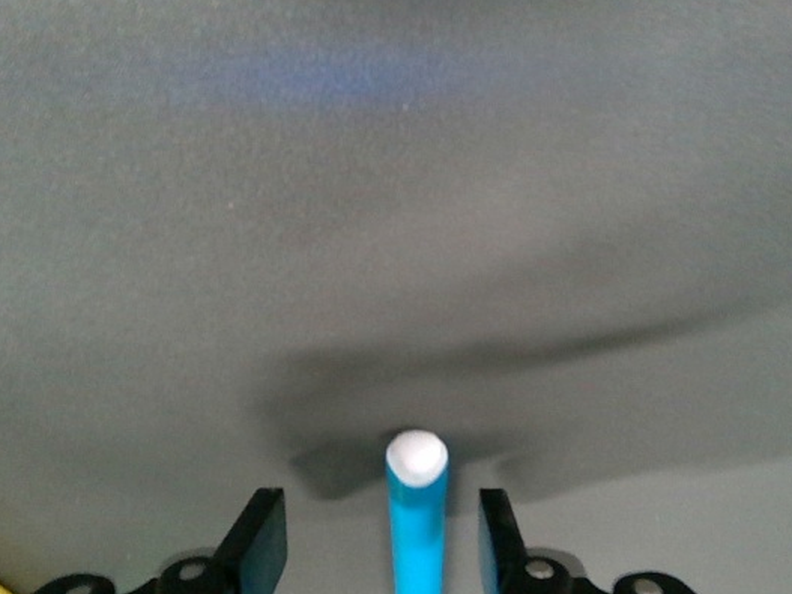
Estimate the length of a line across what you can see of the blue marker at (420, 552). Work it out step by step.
Actual size ≈ 1.4 cm
Edges: (392, 552), (444, 552)
Apparent size = 444 - 392 = 52 px
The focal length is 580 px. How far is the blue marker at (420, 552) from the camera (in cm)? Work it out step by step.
Distance from the camera = focal length × actual size / apparent size = 580 × 1.4 / 52 = 15.6 cm
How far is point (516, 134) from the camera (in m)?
0.09
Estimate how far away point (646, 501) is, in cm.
16.1
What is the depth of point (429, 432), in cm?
14.2
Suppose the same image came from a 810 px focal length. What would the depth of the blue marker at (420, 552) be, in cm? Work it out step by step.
Distance from the camera = focal length × actual size / apparent size = 810 × 1.4 / 52 = 21.8 cm
